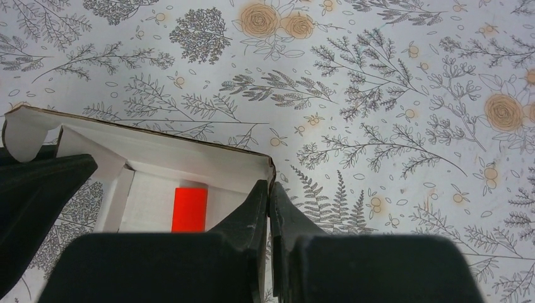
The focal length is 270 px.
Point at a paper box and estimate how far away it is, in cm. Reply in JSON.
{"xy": [138, 197], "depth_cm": 23.7}
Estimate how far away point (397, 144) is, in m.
0.258
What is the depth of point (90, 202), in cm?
23.4
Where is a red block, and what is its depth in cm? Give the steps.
Location: (190, 197)
Endpoints: (173, 209), (206, 211)
Size in the image = √((206 - 173)² + (211 - 209)²) = 33 px
Physical size ≈ 2.7 cm
Depth = focal length · physical size / size in the image = 270 · 2.7 / 33 = 22.1 cm
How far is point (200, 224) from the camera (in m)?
0.226
